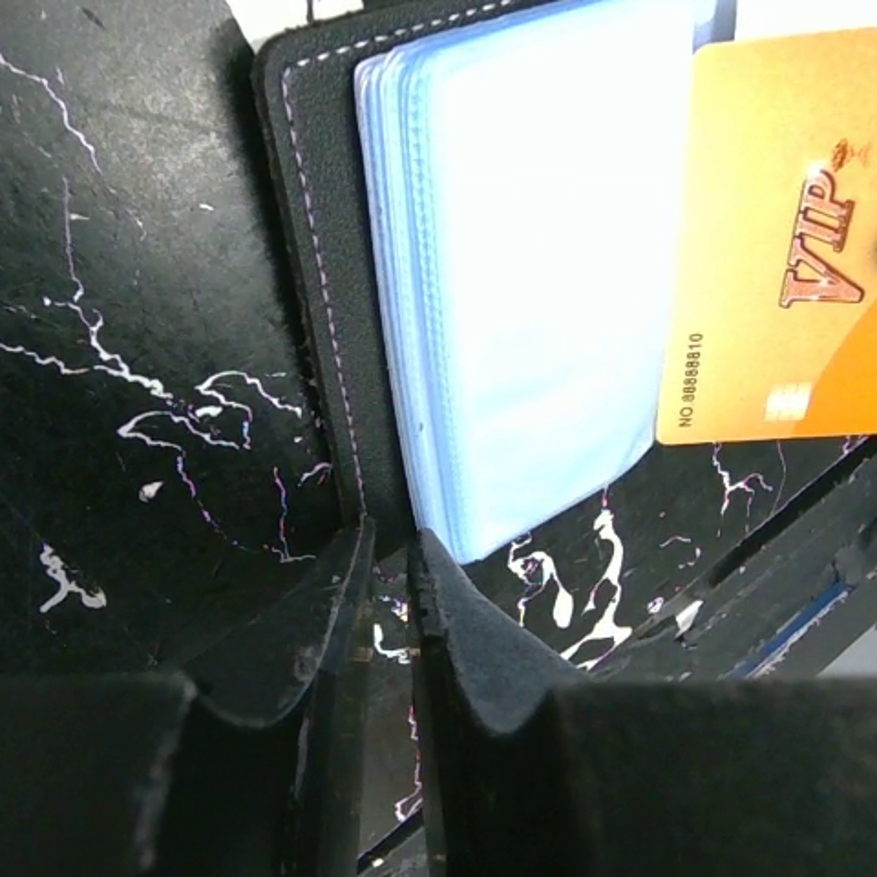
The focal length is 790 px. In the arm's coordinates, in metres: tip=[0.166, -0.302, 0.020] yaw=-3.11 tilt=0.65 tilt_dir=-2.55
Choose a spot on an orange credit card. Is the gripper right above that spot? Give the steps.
Orange credit card: at (828, 240)
Where the gripper would land: (382, 537)
Error right in the picture ≈ 0.083 m
Error up in the picture ≈ 0.050 m
Picture right, in the arm's axes = (cos(yaw), sin(yaw)) = (cos(-3.11), sin(-3.11)) = (-1.000, -0.032)
Picture up, in the arm's axes = (-sin(yaw), cos(yaw)) = (0.032, -1.000)
Move = error right × picture right + error up × picture up = 0.083 × (-1.000, -0.032) + 0.050 × (0.032, -1.000) = (-0.081, -0.053) m
New position = tip + move = (0.166, -0.302) + (-0.081, -0.053) = (0.085, -0.355) m
Distance to move = √((-0.081)² + (-0.053)²) = 0.097 m
Lined up (within 0.02 m)? 0.097 ≥ 0.02, so no
